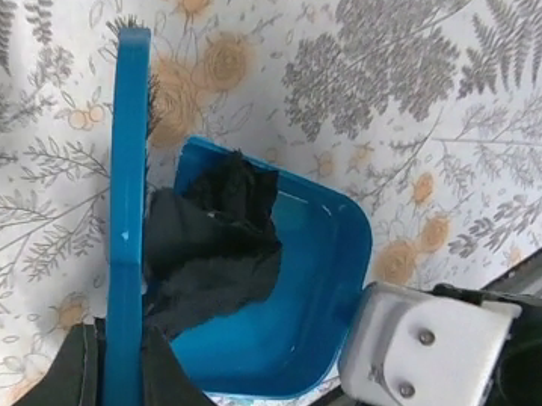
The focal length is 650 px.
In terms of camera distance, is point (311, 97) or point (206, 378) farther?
point (311, 97)

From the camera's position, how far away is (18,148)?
0.289m

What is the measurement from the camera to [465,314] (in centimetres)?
23.6

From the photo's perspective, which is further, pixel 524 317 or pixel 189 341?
pixel 189 341

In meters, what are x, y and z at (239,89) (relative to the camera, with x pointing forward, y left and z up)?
(0.362, 0.019, 0.061)

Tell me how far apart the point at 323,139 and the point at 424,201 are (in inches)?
4.29

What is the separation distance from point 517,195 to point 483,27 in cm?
13.9

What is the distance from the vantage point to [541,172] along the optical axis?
22.02 inches

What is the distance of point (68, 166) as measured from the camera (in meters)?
0.307

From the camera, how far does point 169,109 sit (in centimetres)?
33.7

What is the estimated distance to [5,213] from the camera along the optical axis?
291 mm

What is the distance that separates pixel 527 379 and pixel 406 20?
0.235 metres

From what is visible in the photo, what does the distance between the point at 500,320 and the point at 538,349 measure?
0.200ft

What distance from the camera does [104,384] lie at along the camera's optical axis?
10.0 cm

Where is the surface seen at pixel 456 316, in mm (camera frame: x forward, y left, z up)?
(236, -61, -39)

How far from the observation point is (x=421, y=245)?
49.1 cm

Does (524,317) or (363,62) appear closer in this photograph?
(524,317)

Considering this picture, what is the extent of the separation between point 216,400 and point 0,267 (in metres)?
0.169

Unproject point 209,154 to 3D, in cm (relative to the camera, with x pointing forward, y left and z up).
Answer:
(32.8, 3.2, 2.4)

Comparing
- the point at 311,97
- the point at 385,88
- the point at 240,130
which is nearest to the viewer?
the point at 240,130

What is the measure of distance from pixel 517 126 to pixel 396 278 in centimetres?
14.7

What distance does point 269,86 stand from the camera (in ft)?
1.228

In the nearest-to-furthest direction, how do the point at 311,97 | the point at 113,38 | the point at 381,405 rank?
1. the point at 381,405
2. the point at 113,38
3. the point at 311,97
